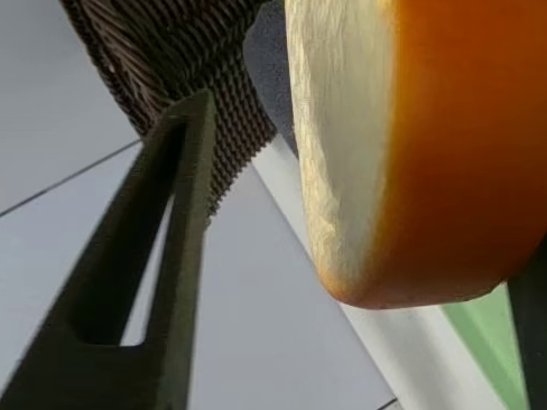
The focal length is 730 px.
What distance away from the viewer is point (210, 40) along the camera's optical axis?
365 millimetres

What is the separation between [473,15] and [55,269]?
2.638ft

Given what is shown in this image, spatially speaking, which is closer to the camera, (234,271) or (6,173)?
(6,173)

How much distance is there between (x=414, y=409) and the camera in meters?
0.720

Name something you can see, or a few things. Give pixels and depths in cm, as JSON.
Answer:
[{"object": "bread", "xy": [442, 27], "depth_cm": 7.4}]

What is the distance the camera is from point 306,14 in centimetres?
13.2

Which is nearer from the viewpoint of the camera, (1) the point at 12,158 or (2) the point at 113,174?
(1) the point at 12,158

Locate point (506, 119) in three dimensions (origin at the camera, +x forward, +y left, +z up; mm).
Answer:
(77, -25, 9)

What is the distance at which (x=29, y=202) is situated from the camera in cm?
84.4

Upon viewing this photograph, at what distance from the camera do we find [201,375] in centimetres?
80.2

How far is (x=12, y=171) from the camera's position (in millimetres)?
769

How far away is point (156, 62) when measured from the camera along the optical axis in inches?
13.62

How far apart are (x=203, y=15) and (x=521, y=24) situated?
0.305 m

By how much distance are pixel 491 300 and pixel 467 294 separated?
0.264 metres

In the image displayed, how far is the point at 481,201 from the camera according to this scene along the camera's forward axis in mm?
85

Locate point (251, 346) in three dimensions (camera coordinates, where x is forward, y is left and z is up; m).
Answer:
(0.810, 0.024, -0.154)

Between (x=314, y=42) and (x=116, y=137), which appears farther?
(x=116, y=137)

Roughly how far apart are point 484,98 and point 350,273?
42 mm
